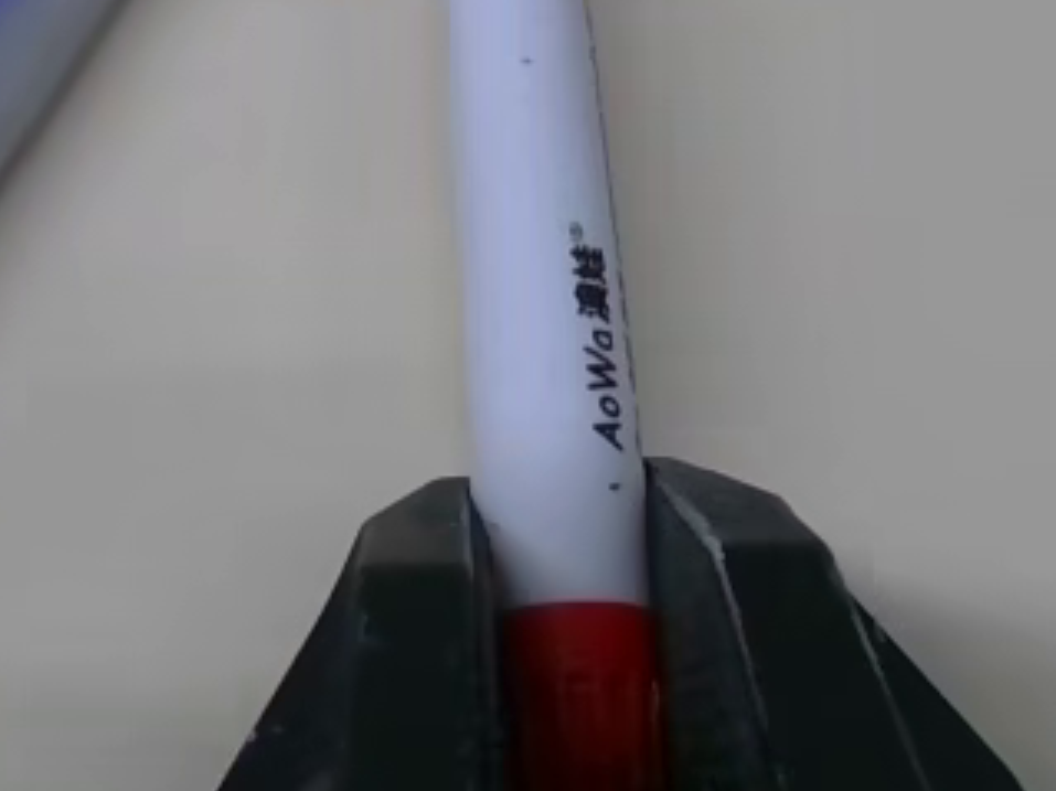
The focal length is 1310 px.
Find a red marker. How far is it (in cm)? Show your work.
Location: (551, 369)
Endpoints: (472, 419), (634, 407)
Apparent size = √((634 − 472)² + (419 − 407)²) = 162 px
True size ≈ 1.2 cm
Distance = focal length × true size / apparent size = 1310 × 1.2 / 162 = 9.7 cm
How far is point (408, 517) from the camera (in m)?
0.089
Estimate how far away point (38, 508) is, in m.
0.119
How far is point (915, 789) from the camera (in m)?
0.064
